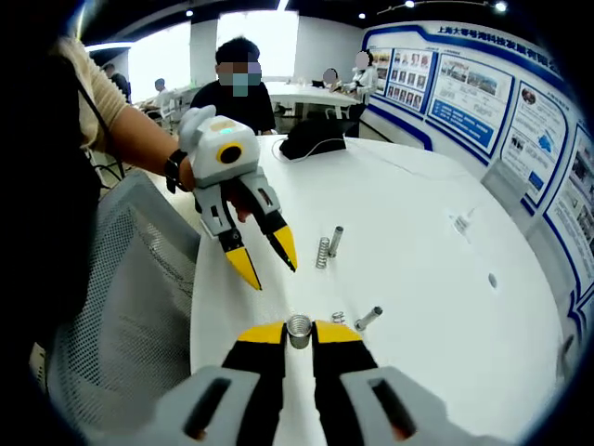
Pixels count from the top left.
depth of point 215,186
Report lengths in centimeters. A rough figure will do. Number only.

20

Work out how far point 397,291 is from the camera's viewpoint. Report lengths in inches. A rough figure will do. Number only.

10

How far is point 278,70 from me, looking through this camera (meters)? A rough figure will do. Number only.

2.97

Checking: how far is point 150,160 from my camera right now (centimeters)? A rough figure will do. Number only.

22

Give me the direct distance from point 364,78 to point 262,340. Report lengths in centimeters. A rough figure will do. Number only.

254

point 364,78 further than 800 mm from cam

yes

